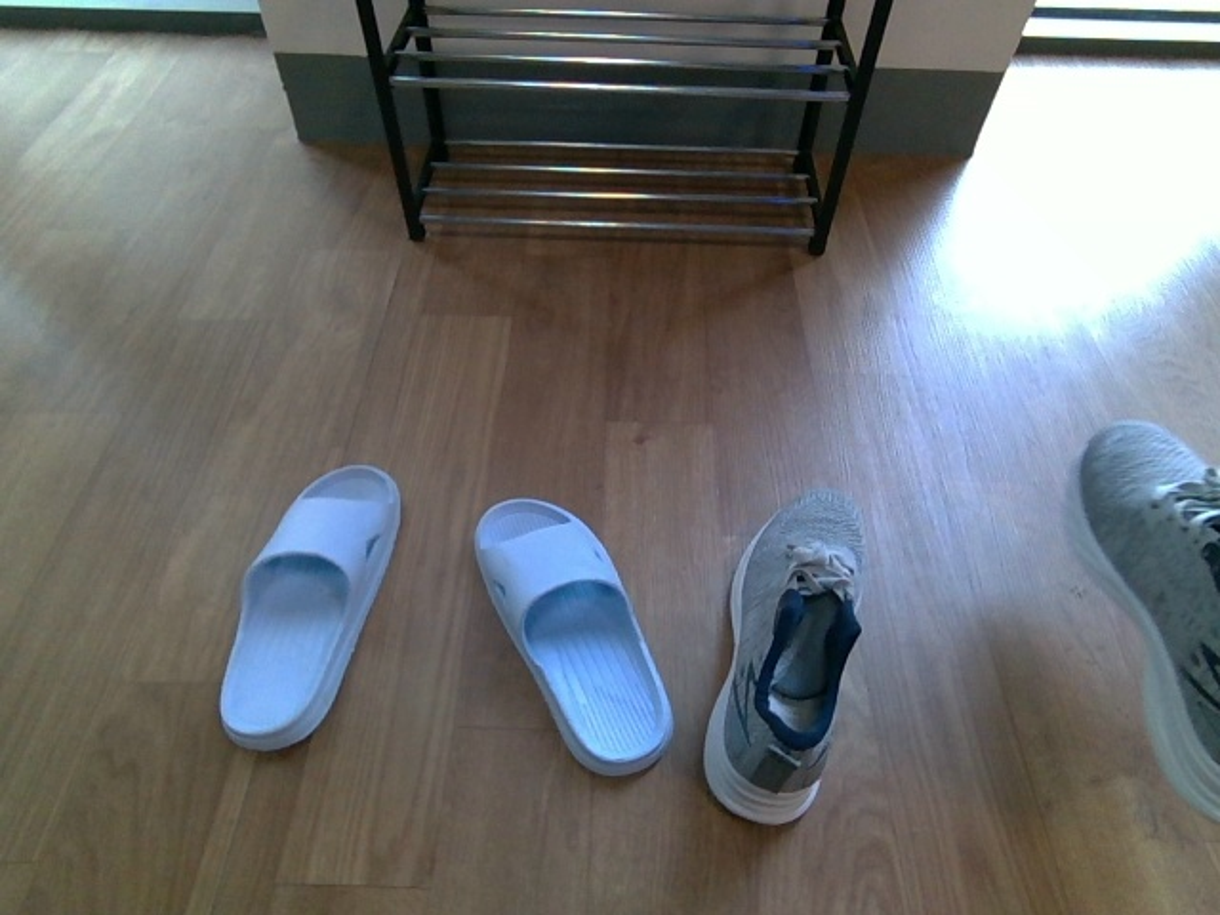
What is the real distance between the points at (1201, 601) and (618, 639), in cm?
37.4
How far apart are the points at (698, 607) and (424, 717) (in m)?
0.237
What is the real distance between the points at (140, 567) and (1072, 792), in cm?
76.8
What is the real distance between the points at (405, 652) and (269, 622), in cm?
11.2
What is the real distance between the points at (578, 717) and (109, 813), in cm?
33.7
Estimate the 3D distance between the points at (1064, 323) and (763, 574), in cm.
56.8
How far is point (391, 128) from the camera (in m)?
0.834
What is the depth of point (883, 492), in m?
0.714
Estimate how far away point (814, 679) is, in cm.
52.4
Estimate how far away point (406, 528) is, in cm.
66.7
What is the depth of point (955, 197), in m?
1.034
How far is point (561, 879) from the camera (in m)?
0.501
